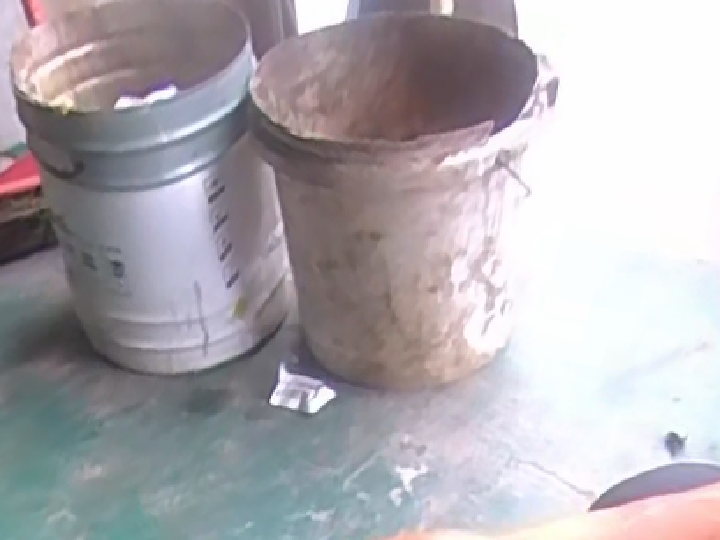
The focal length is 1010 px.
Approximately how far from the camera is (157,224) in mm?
998

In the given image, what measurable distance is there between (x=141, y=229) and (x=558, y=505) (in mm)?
496

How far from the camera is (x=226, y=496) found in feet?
3.230

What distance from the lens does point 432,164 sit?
2.908 ft

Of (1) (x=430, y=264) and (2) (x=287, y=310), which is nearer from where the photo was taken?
(1) (x=430, y=264)

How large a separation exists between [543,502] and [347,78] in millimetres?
504

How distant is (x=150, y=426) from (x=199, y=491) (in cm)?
9.5

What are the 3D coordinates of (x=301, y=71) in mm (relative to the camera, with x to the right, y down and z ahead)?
(-60, -204, 1064)

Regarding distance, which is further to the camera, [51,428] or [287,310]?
[287,310]

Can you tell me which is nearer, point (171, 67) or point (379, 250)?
point (379, 250)

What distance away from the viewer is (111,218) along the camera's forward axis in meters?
0.988

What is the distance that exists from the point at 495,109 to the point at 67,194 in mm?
480

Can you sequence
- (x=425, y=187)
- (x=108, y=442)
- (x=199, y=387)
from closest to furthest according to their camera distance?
(x=425, y=187) < (x=108, y=442) < (x=199, y=387)

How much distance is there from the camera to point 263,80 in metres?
1.028

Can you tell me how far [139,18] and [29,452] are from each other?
481 millimetres

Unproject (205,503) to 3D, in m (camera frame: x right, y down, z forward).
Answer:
(-0.153, 0.231, 0.977)

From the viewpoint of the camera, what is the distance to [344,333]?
107.0cm

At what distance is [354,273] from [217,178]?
0.543ft

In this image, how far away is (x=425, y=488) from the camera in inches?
39.10

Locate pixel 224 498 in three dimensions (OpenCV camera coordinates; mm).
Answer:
(-134, 226, 983)

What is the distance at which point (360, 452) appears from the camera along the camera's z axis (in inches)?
40.68

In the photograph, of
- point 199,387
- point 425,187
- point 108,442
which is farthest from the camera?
point 199,387

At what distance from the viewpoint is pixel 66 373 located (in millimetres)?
1123
